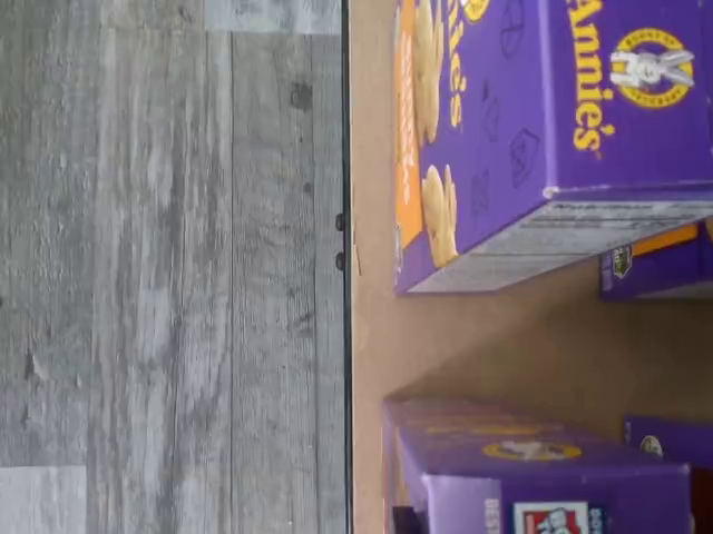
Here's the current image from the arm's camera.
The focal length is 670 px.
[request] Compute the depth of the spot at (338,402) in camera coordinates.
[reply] 380 mm.
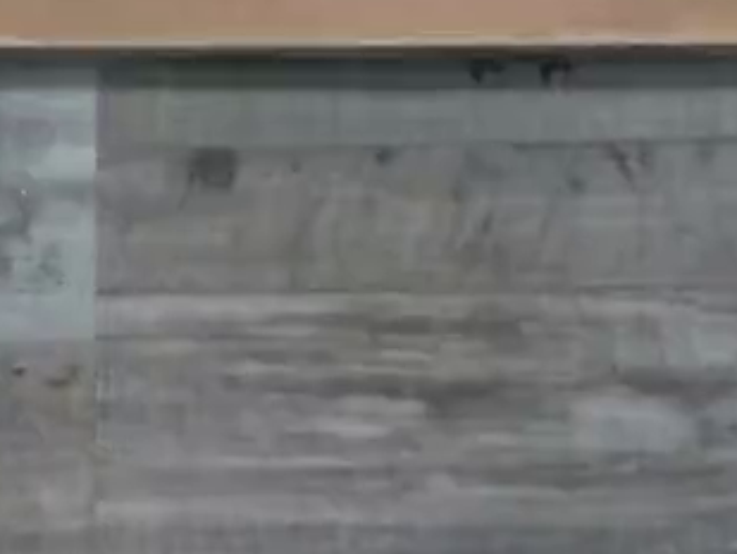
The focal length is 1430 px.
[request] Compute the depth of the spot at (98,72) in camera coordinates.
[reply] 471 mm.
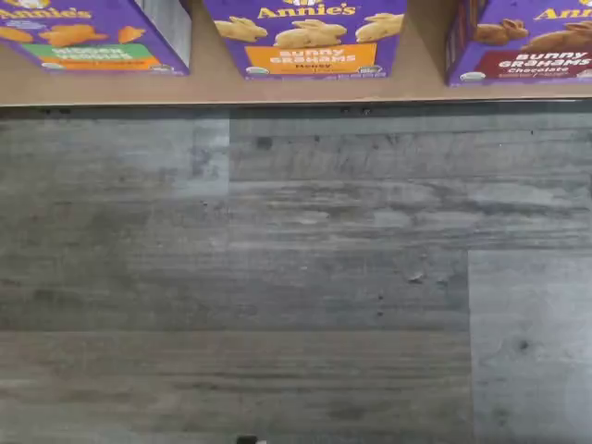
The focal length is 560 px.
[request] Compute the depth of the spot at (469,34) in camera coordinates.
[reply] 417 mm.
